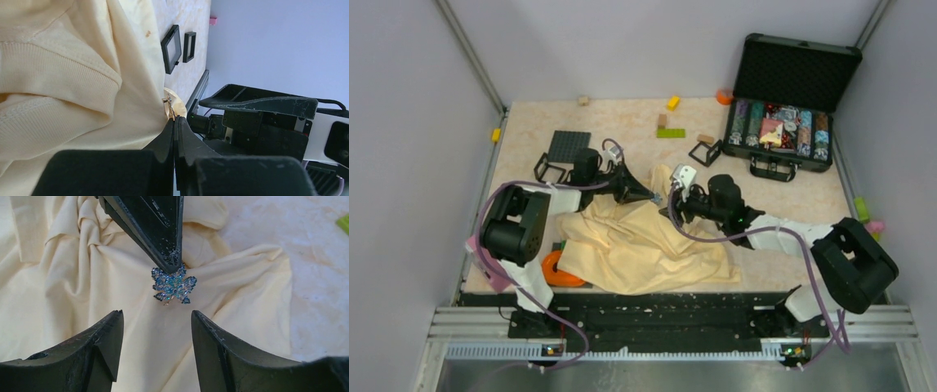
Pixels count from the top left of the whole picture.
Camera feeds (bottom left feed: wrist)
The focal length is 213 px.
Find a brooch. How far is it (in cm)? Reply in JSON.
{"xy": [174, 284], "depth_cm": 17.2}
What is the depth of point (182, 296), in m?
0.176
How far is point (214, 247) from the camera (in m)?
0.279
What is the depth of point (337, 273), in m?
0.281
